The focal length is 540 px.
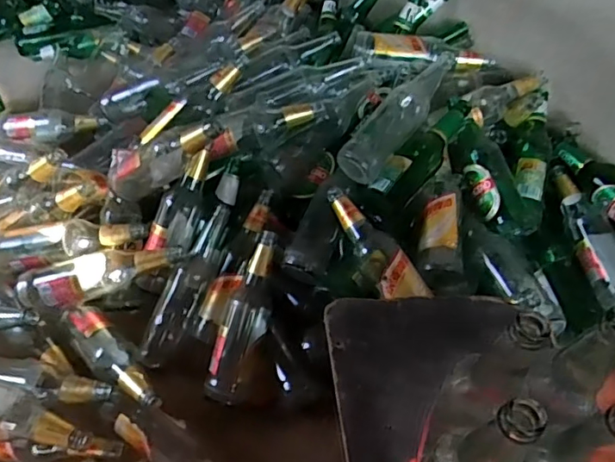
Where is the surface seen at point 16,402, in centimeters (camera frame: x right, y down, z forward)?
(-40.0, 23.6, 73.7)

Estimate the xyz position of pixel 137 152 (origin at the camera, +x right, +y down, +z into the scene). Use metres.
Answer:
(-0.266, -0.122, 0.838)

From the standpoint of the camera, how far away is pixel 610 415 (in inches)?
13.92

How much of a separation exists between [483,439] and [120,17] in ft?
4.523

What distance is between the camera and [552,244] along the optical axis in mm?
982

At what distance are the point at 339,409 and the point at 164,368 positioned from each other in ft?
1.115

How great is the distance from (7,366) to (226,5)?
41.99 inches

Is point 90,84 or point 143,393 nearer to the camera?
point 143,393

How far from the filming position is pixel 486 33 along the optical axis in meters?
1.157

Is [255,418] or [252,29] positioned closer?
[255,418]

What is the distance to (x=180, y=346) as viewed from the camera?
850 mm

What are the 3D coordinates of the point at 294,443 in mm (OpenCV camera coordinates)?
(-19, 308, 777)

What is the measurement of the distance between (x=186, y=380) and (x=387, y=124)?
538mm

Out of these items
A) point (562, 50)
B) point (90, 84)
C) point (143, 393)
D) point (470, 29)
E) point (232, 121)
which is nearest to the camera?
point (143, 393)

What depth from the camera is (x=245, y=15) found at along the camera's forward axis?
1.298 m

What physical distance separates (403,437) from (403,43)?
0.734 meters

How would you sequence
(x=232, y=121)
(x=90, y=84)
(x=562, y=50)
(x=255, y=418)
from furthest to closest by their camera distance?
(x=90, y=84) → (x=562, y=50) → (x=232, y=121) → (x=255, y=418)

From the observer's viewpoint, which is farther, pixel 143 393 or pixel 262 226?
pixel 262 226

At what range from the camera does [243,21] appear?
4.232 feet

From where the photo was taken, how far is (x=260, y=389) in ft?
2.728

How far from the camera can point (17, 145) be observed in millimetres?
1153

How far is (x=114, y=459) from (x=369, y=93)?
737 millimetres

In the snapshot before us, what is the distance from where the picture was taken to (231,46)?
1.232m
